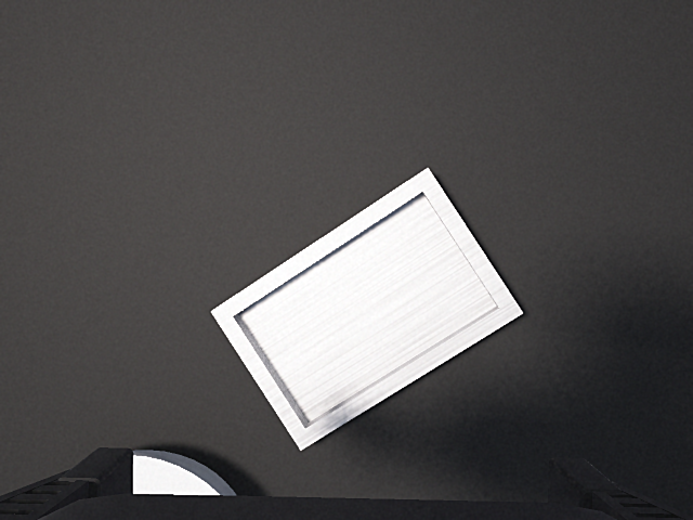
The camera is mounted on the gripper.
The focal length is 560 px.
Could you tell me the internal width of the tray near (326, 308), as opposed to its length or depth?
5.7 cm
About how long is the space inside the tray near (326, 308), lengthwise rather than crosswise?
9.6 cm
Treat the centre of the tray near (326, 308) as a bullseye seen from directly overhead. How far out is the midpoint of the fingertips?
2.4 cm
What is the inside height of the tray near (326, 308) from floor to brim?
0.8 cm
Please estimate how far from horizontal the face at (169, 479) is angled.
0°
